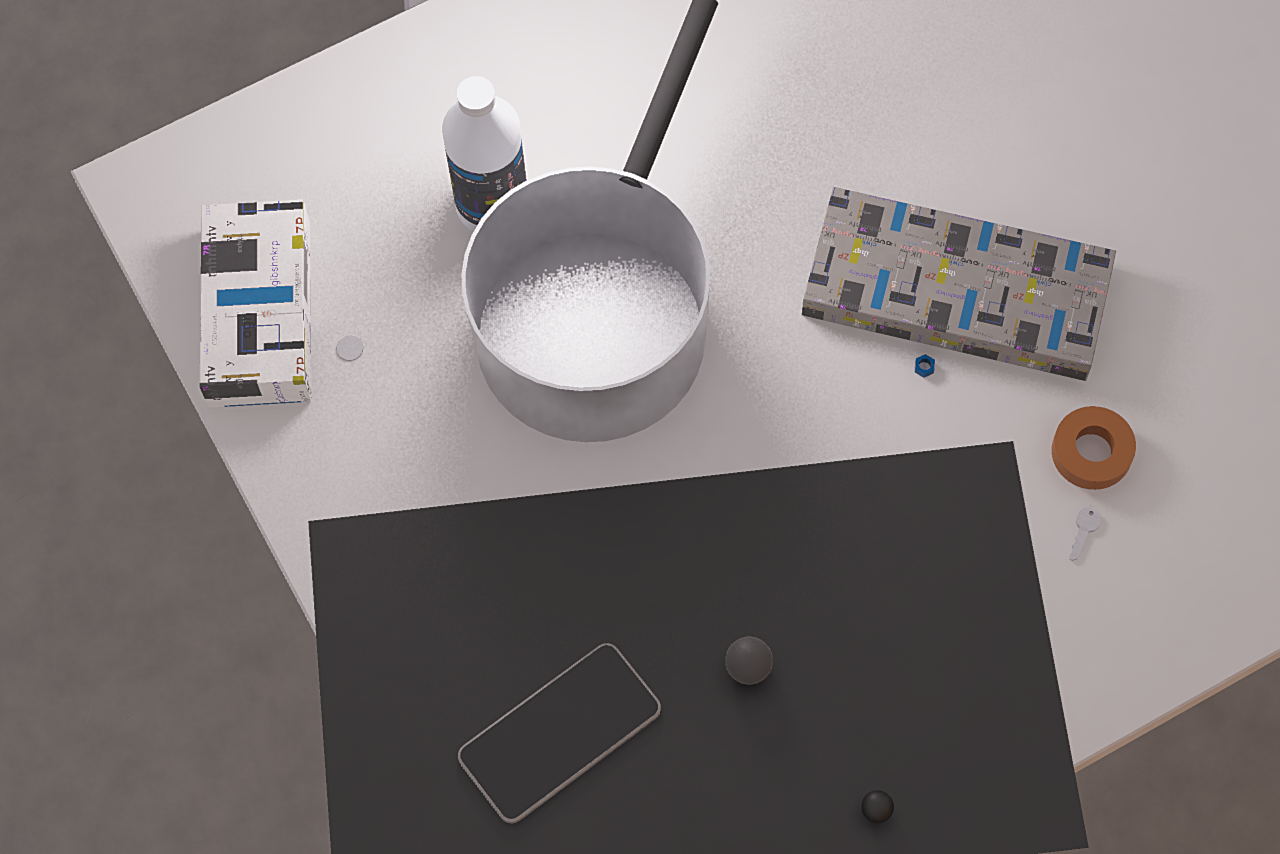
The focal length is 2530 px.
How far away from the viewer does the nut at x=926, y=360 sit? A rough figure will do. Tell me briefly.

Its depth is about 212 centimeters.

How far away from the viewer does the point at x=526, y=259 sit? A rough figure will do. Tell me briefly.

Its depth is about 216 centimeters.

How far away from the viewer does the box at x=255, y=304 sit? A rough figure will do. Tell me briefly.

Its depth is about 210 centimeters.

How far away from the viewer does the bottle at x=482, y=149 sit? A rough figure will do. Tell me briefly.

Its depth is about 205 centimeters.

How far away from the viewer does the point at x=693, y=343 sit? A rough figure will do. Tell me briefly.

Its depth is about 203 centimeters.

